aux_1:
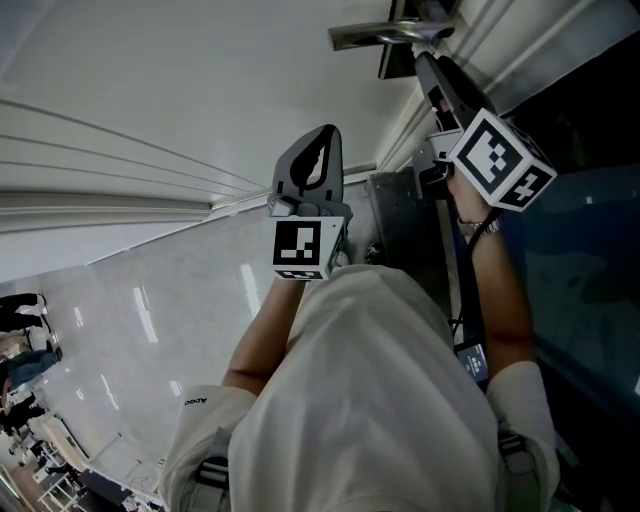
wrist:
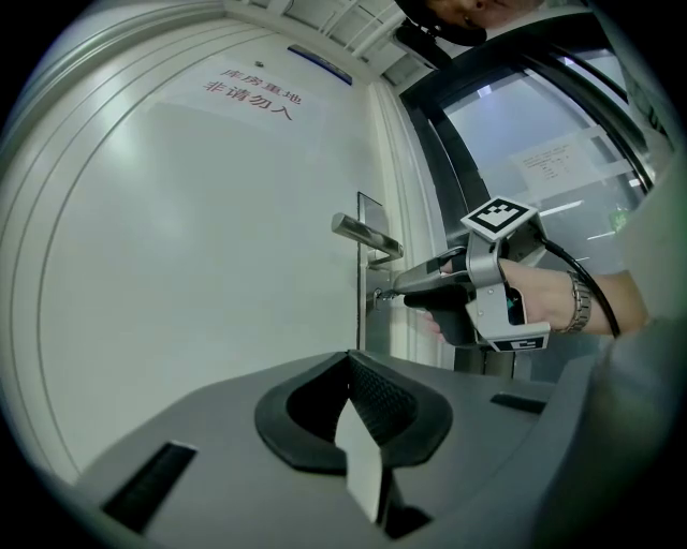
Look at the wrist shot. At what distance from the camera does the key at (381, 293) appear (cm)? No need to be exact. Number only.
27
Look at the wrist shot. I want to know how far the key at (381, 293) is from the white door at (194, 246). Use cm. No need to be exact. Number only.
26
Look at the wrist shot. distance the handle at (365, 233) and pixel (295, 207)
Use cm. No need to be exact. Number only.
10
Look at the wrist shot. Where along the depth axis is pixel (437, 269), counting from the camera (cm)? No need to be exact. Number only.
17
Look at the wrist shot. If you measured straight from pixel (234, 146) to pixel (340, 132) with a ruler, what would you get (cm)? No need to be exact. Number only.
25
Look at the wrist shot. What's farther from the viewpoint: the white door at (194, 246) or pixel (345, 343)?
pixel (345, 343)
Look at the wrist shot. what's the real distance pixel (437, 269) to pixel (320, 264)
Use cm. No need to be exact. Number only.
15
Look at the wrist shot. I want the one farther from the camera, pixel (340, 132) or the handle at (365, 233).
pixel (340, 132)
